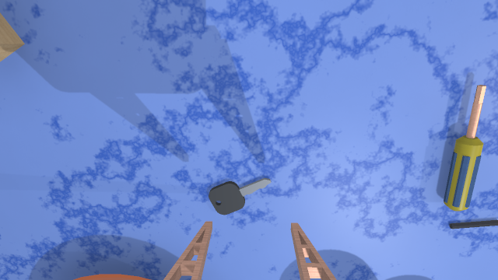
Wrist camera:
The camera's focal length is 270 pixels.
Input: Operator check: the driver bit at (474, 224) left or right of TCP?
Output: Right.
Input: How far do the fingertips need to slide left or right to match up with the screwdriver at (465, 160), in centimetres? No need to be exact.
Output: Right 13 cm.
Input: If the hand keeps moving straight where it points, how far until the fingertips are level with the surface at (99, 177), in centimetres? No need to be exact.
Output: Around 4 cm.
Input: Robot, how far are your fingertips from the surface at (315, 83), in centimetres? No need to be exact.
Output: Around 9 cm.
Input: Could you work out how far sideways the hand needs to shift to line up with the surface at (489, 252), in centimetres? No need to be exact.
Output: Right 17 cm.
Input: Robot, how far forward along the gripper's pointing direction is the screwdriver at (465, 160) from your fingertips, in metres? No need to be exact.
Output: Around 0.02 m.
